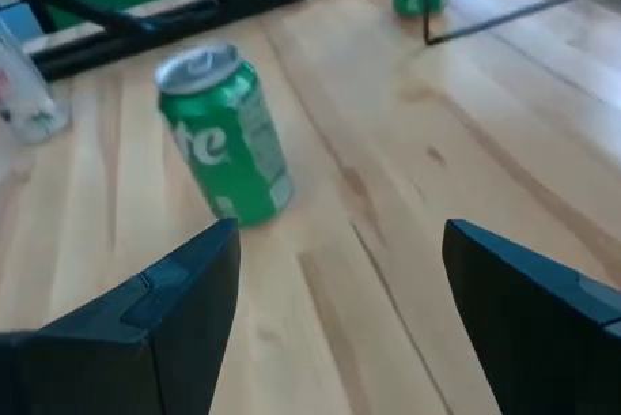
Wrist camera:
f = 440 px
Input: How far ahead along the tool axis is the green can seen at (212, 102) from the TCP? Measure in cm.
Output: 15.4 cm
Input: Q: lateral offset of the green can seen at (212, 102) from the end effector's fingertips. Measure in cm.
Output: 6.8 cm to the left
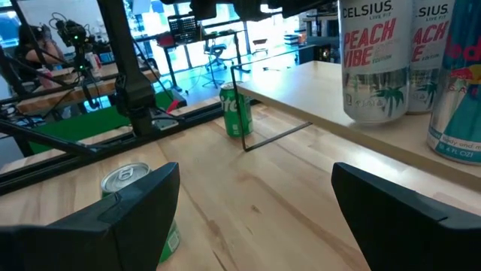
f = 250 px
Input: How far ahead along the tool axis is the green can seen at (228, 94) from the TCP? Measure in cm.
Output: 41.9 cm
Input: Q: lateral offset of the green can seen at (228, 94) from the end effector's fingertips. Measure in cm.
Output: 3.6 cm to the left
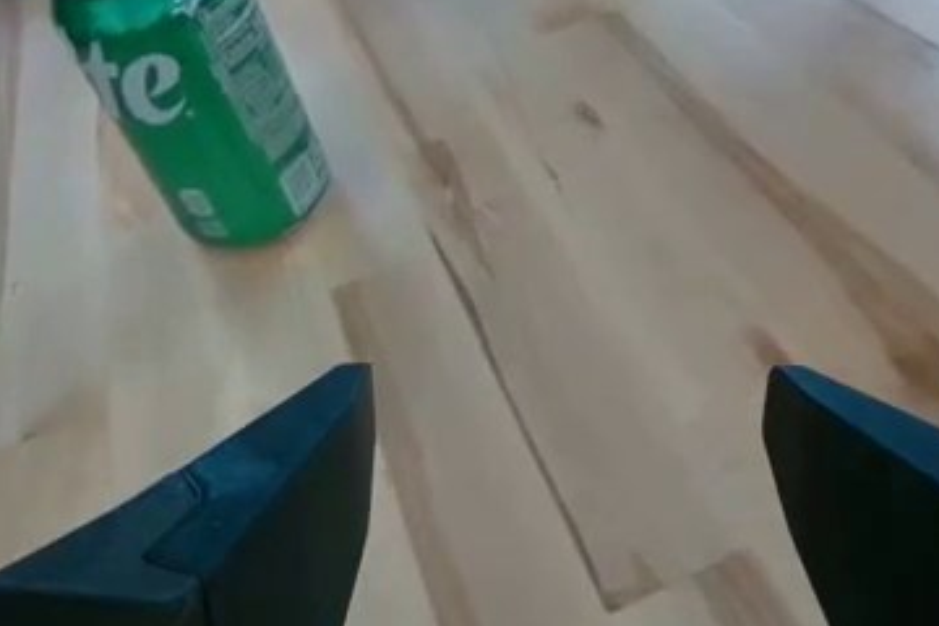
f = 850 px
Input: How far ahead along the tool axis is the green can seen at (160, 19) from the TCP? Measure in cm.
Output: 18.3 cm
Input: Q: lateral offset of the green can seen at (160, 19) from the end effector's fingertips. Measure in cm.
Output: 12.3 cm to the left
